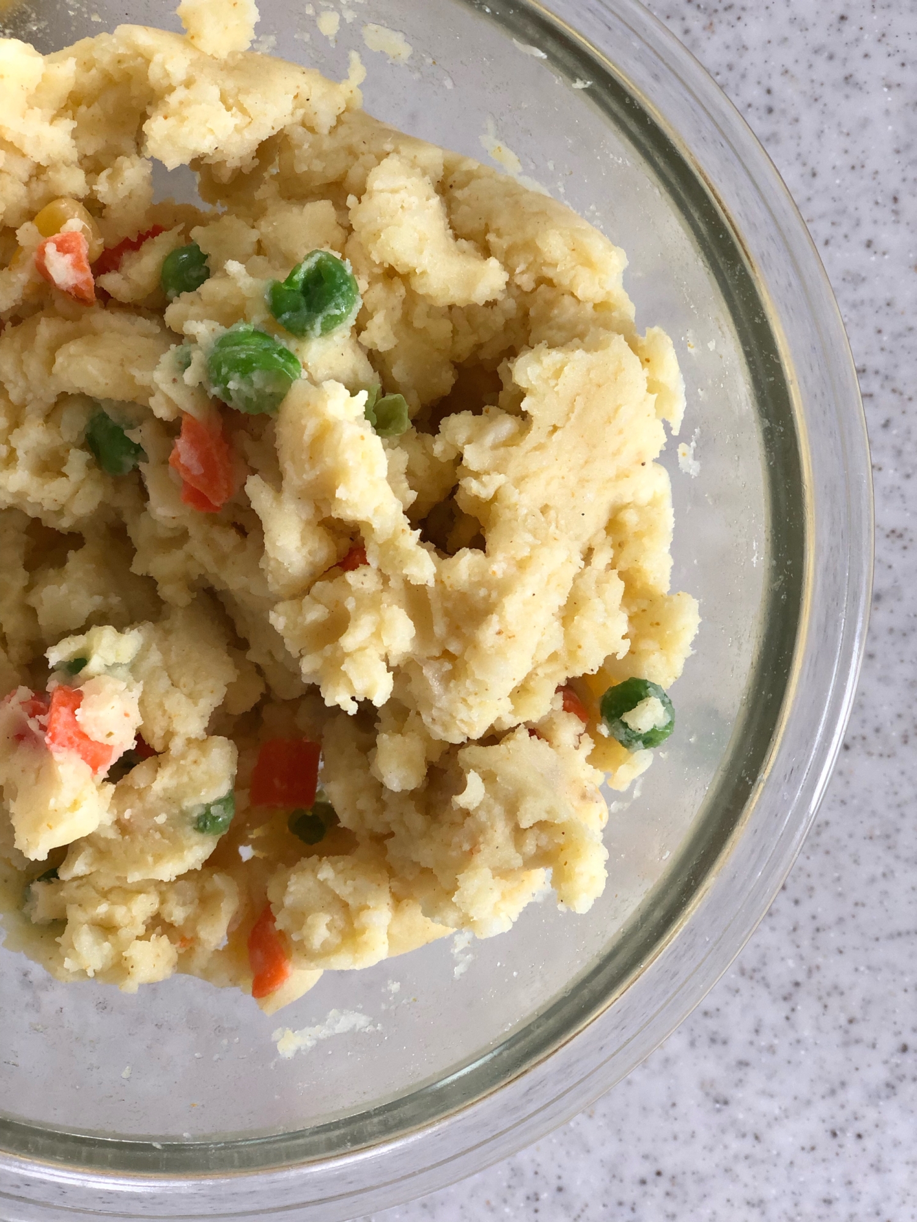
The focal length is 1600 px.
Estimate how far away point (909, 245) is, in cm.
23.5
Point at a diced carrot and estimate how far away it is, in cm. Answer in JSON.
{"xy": [203, 463], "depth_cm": 17.2}
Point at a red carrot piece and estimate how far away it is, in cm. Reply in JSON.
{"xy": [268, 955], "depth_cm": 18.5}
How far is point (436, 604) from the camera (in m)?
0.169
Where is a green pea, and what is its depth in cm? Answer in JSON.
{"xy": [315, 296], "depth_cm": 16.7}
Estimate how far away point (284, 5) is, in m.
0.195
